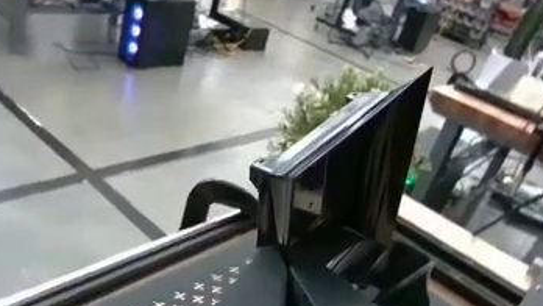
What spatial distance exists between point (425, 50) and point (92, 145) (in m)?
3.974

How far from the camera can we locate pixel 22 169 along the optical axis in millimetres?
2146

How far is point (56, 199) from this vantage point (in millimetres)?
2031

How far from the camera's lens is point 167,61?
369.3 centimetres

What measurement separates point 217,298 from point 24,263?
63.33 inches

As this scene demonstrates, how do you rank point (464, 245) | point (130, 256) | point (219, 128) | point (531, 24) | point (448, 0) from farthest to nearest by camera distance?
1. point (448, 0)
2. point (219, 128)
3. point (531, 24)
4. point (464, 245)
5. point (130, 256)

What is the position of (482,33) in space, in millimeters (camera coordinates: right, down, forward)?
(2098, -1180, 5227)

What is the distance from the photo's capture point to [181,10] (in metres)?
3.563

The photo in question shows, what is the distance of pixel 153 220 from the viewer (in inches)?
81.88

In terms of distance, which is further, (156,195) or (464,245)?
(156,195)

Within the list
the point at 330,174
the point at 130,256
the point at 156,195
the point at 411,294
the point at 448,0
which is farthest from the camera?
the point at 448,0

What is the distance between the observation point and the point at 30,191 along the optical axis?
202.6 centimetres

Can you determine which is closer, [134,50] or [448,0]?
[134,50]

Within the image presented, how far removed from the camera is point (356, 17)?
18.241 feet

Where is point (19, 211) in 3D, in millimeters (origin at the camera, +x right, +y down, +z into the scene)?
(-979, 227, 1895)

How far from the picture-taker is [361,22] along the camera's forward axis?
555.3cm

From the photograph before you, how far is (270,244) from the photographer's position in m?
0.111

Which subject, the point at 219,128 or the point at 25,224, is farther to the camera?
the point at 219,128

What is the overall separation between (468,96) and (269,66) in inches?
111.98

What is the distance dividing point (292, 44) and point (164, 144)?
2.815 meters

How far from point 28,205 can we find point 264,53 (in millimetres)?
3119

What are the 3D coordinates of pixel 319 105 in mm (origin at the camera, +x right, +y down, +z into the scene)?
(57, -57, 624)

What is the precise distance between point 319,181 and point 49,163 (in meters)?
2.353
